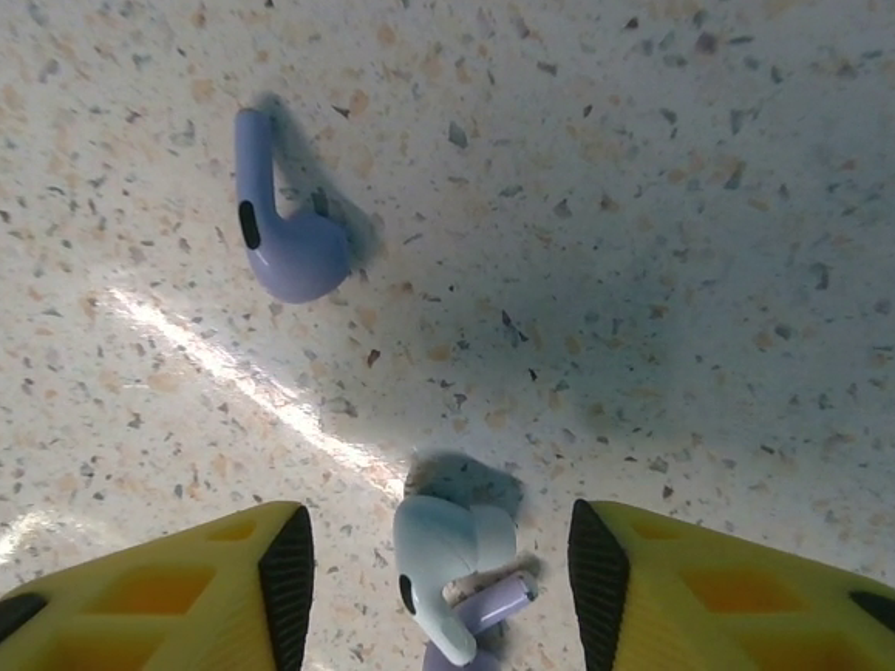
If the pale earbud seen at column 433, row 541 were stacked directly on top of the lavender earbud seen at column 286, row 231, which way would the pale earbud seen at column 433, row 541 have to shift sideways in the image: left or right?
left
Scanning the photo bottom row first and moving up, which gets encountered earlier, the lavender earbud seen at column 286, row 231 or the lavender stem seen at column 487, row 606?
the lavender stem
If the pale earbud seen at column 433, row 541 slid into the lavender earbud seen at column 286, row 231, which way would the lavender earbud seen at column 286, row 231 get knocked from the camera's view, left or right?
left
